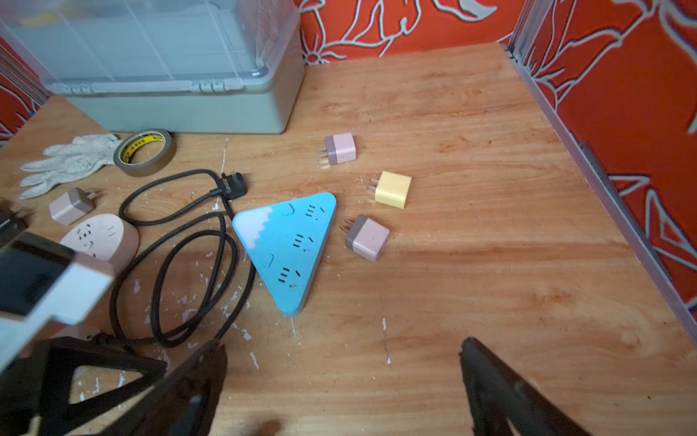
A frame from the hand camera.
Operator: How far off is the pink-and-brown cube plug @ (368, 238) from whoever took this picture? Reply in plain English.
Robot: About 30.3 centimeters from the camera.
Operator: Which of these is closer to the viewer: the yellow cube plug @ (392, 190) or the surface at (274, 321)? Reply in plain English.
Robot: The surface at (274, 321), I think.
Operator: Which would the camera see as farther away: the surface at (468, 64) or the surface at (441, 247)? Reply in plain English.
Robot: The surface at (468, 64) is farther.
